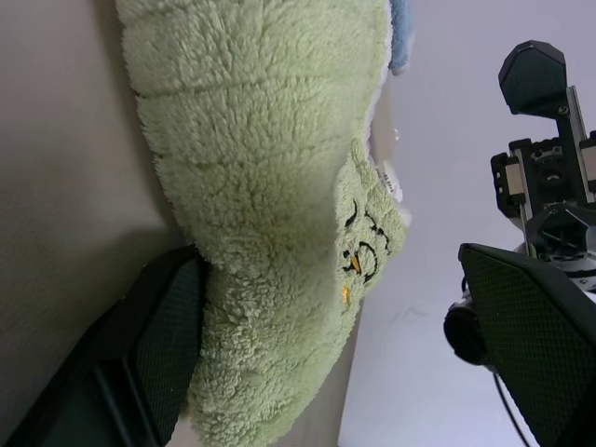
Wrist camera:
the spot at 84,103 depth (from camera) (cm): 7.2
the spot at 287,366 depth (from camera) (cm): 9.5
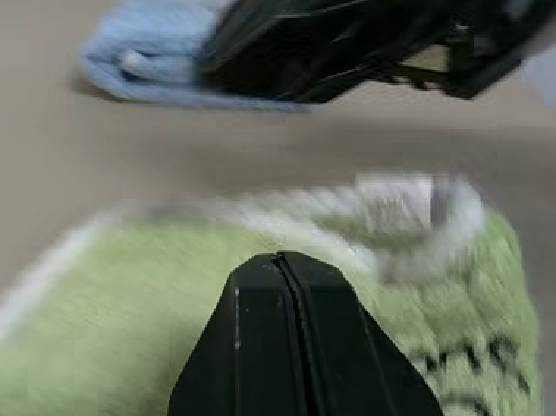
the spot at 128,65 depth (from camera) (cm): 37.4
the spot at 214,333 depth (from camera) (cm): 7.4
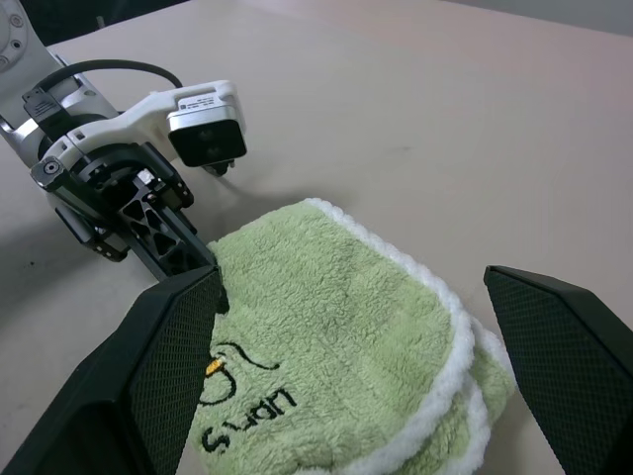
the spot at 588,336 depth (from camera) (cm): 6.5
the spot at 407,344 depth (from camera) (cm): 16.2
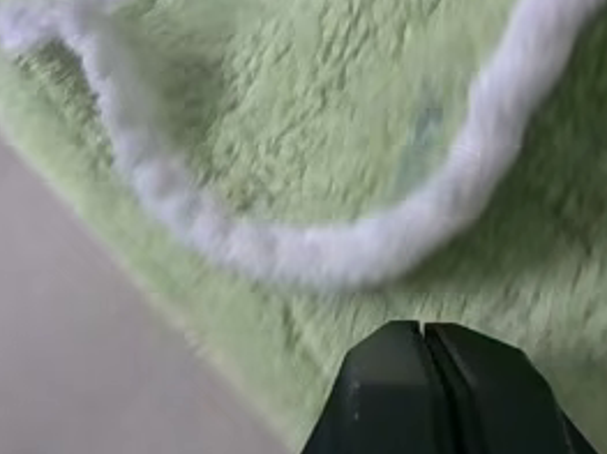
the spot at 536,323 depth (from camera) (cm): 10.1
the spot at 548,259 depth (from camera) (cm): 10.2
